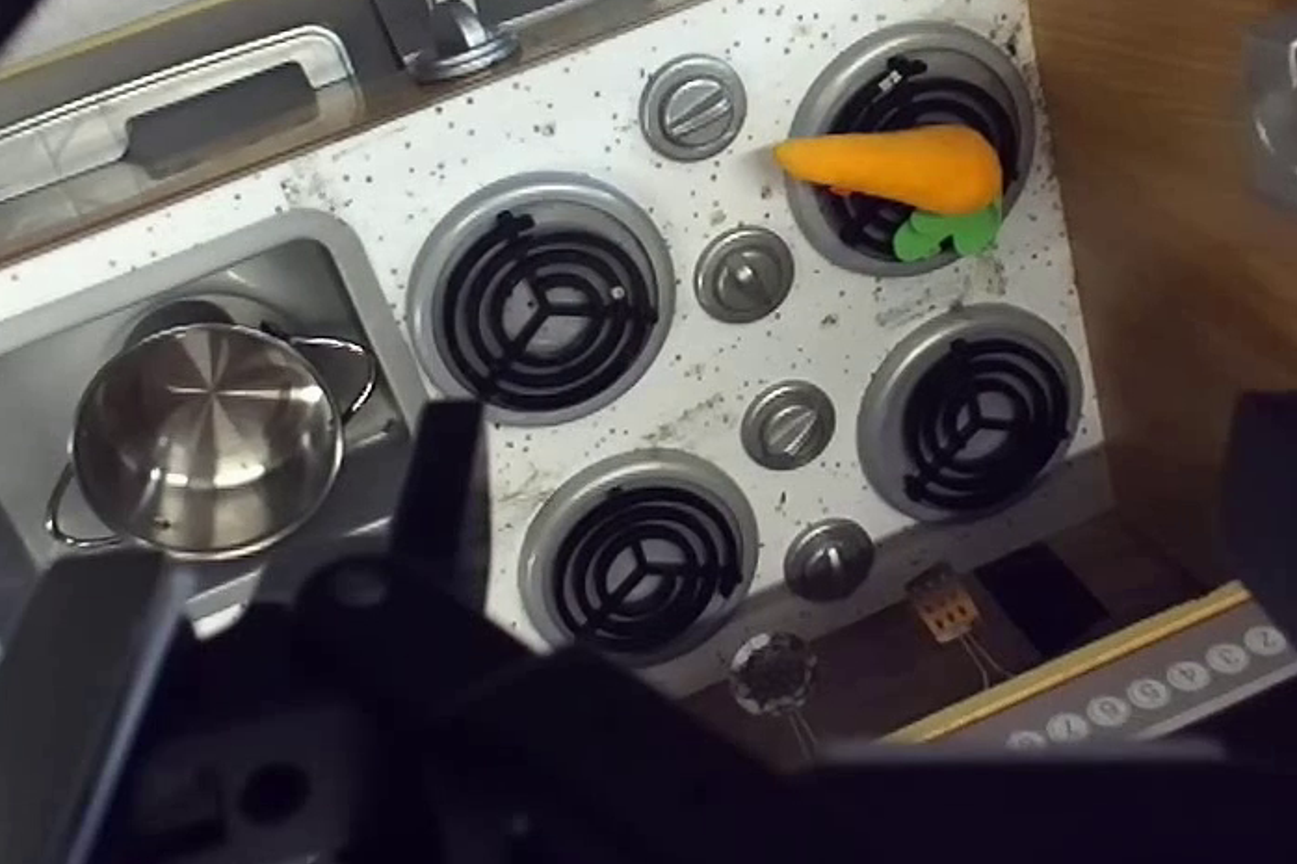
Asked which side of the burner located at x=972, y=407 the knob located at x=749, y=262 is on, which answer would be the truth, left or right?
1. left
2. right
1

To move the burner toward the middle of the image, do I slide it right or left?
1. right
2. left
2

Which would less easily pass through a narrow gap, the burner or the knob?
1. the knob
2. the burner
2

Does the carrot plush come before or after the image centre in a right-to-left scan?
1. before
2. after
1

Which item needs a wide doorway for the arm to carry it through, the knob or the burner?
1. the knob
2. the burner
2

